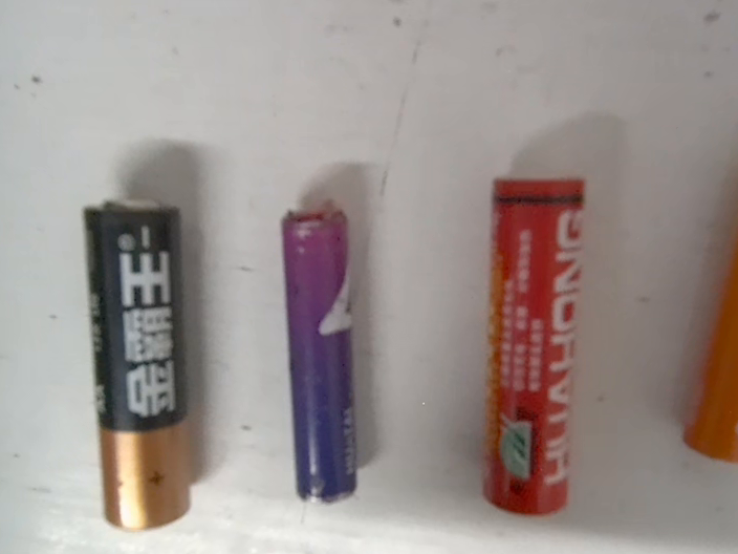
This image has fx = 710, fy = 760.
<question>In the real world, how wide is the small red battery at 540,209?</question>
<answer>12 mm.</answer>
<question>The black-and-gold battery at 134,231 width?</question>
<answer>13 mm.</answer>
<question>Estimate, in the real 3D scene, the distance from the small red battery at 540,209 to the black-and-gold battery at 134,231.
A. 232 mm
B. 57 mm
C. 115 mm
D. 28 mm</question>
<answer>B</answer>
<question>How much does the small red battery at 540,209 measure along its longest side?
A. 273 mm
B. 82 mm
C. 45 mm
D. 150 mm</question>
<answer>C</answer>
